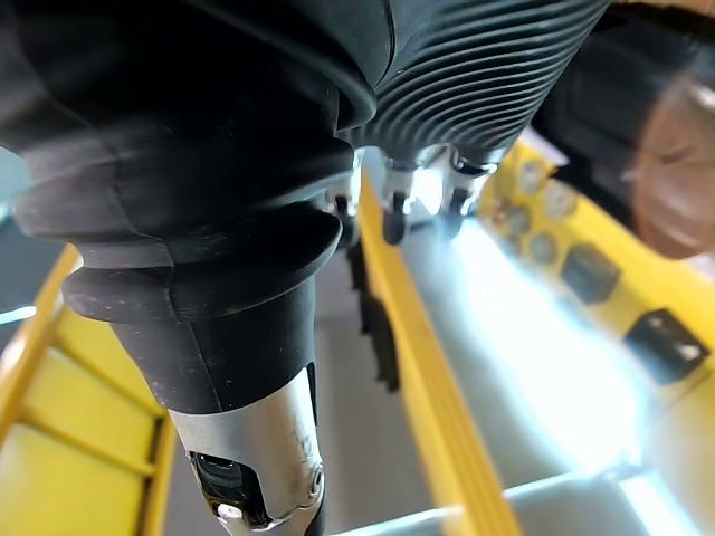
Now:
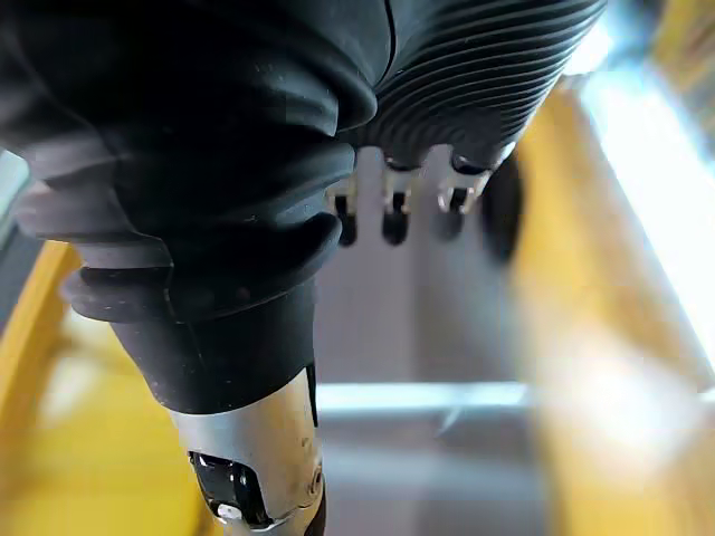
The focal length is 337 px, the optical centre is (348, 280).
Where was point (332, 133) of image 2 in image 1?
on the gripper
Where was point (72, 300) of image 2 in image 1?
on the gripper
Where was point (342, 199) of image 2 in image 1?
on the gripper
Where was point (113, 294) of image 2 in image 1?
on the gripper
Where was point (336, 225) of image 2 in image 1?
on the gripper
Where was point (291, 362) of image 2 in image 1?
on the gripper
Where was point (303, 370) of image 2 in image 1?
on the gripper
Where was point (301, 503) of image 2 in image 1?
on the gripper
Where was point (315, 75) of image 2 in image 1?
on the gripper
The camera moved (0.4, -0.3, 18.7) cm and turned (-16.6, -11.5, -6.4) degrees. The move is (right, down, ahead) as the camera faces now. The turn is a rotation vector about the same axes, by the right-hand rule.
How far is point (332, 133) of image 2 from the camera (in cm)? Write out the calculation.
Match in image 1: it moves with the camera, so can't triangulate
Depth by eye ≈ 6.9 cm
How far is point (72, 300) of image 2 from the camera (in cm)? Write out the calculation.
Match in image 1: it moves with the camera, so can't triangulate
Depth by eye ≈ 6.6 cm
